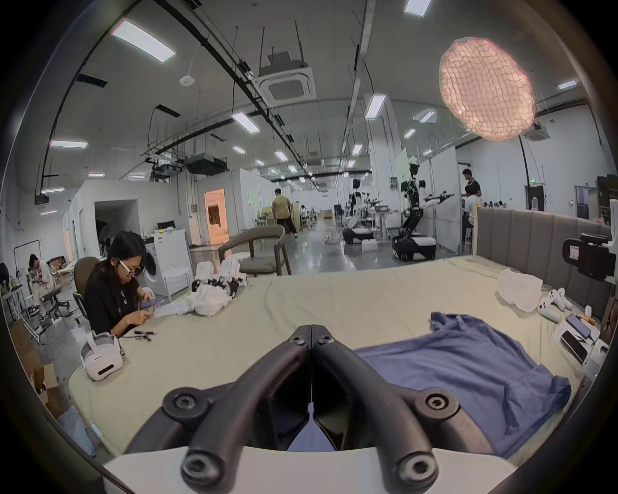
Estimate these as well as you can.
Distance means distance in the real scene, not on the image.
The distance from the spot at x=456, y=166 to the spot at x=371, y=137 is 4.14 m.
The photo places the spot at x=371, y=137 at a depth of 5.27 m.
The estimated depth of the spot at x=212, y=175 from the camera is 6.57 m.
Between the spot at x=189, y=214 and the spot at x=336, y=312, the greater distance from the camera belongs to the spot at x=189, y=214.
